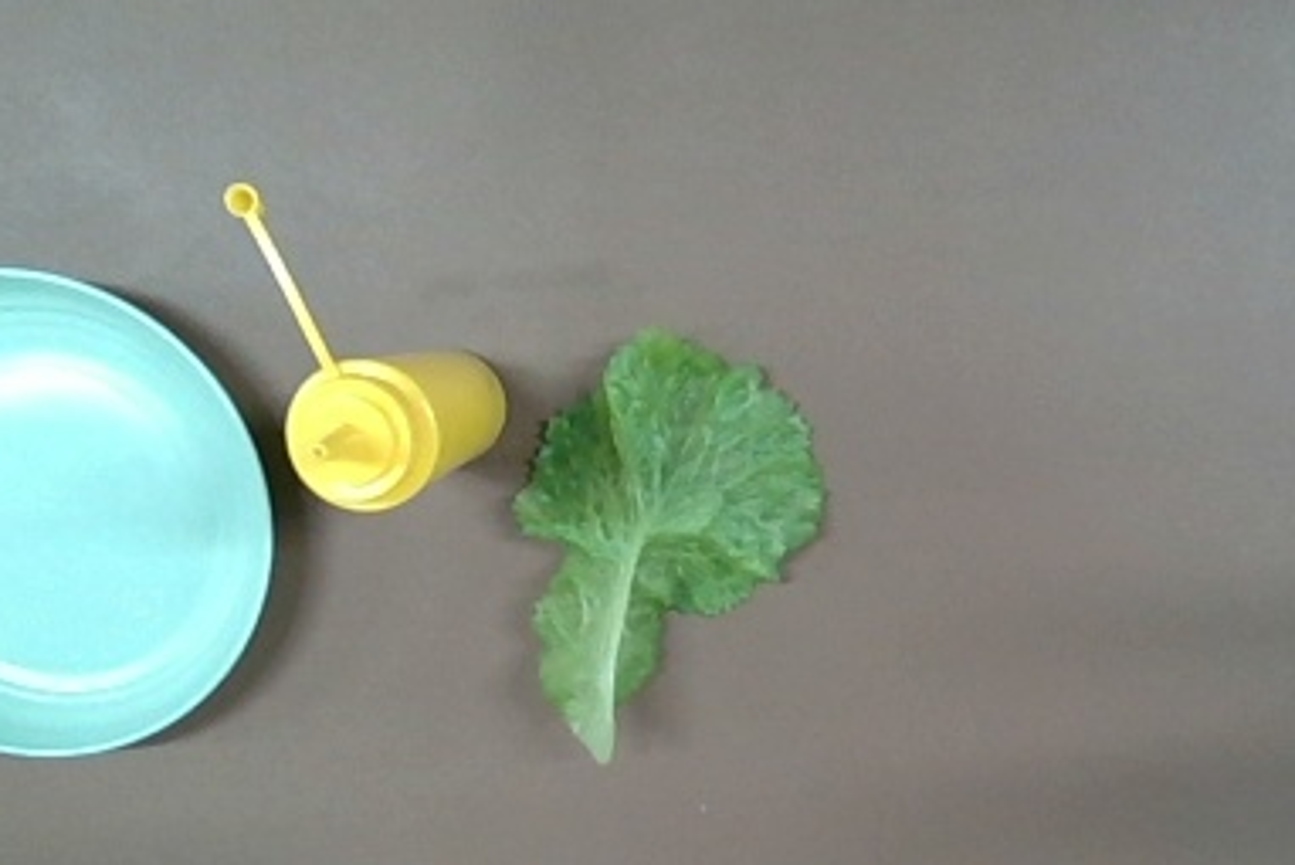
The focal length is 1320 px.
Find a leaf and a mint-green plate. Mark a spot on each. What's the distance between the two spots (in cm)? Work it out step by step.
Leaf: at (679, 486), depth ~ 53.7 cm
Mint-green plate: at (18, 486), depth ~ 54.3 cm
Offset in the image plane ~ 27.6 cm
Depth offset = 54.3 - 53.7 = 0.6 cm
Distance = sqrt(offset in the image plane**2 + depth offset**2) = sqrt(27.6**2 + 0.6**2) = 27.6 cm
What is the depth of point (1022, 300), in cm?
54.3
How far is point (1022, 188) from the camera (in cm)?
53.3
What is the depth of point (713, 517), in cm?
53.9
